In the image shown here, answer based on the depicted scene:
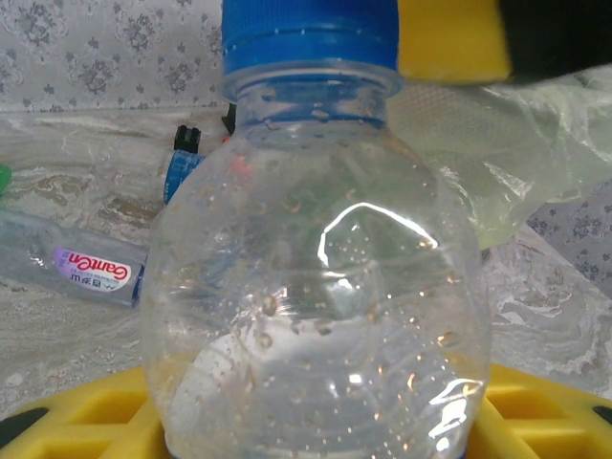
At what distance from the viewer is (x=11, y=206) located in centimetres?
37.8

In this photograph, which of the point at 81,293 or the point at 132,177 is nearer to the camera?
the point at 81,293

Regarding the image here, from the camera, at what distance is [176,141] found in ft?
1.660

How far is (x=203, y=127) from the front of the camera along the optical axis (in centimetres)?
57.0

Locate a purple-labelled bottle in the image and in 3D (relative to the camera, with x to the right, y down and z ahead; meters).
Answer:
[77,273], at (-0.190, 0.035, 0.304)

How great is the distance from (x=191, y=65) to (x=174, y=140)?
0.151m

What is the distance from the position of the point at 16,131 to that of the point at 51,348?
0.970ft

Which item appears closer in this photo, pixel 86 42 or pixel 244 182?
pixel 244 182

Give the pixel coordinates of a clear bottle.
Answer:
[316, 288]

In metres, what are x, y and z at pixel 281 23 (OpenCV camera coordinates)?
(-0.006, -0.043, 0.077)

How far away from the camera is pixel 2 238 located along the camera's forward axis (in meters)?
0.306

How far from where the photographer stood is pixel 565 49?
0.092 meters

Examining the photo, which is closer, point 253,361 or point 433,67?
point 253,361

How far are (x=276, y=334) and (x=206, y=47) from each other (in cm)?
60.7

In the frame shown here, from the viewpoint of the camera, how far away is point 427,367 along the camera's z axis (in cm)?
6.4

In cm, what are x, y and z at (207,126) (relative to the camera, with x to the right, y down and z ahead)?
(-15.9, -15.9, 57.6)

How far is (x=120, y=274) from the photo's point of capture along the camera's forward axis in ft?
1.014

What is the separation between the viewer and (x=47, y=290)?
0.331 metres
